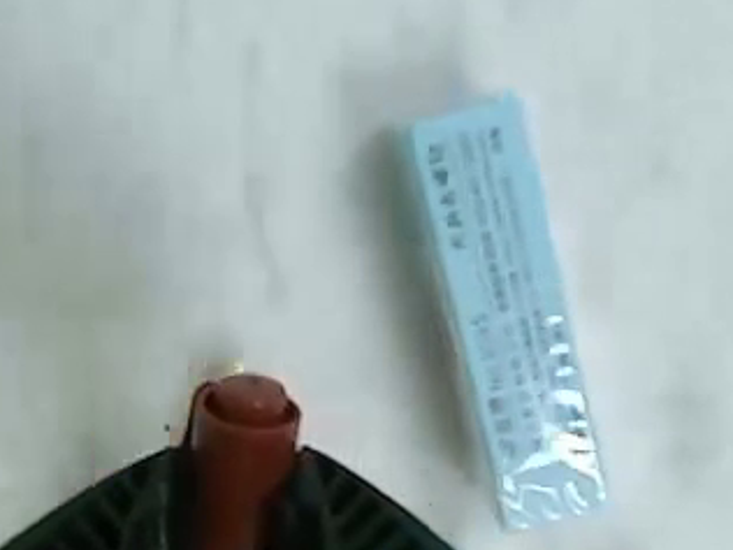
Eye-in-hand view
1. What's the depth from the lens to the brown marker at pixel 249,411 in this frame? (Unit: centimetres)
12.4 cm
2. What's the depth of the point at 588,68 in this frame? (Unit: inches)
6.2 in
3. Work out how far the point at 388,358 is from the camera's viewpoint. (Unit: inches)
6.5 in
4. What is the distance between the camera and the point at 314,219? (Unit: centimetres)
16.2 cm
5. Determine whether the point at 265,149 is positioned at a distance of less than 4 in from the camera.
no
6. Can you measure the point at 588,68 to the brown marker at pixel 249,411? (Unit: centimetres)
7.4 cm
